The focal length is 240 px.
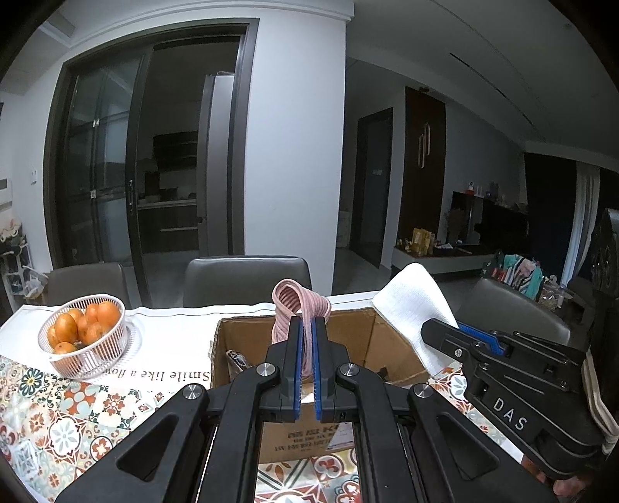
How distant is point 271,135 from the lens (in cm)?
119.4

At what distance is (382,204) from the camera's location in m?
2.819

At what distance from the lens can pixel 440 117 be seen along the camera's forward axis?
2.153 metres

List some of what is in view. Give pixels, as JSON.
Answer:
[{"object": "band", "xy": [300, 306]}]

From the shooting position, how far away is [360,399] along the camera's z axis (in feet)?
0.213

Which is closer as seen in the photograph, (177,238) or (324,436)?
(324,436)

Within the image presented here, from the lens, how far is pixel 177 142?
2669 mm

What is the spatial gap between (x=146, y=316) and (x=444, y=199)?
122.00 inches

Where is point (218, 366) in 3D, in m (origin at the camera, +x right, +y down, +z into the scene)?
(-0.096, 0.112, 0.227)

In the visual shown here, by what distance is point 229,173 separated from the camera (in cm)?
124.5

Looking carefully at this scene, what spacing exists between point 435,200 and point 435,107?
119.1cm

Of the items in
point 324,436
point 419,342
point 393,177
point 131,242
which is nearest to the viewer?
point 419,342

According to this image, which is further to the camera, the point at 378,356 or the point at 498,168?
the point at 498,168

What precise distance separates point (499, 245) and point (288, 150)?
347.0cm

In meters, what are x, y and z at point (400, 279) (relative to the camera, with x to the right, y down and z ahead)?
(0.065, 0.011, 0.156)

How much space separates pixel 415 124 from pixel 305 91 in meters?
1.659

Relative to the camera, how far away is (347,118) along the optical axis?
313.5 cm

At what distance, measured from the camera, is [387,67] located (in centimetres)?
162.0
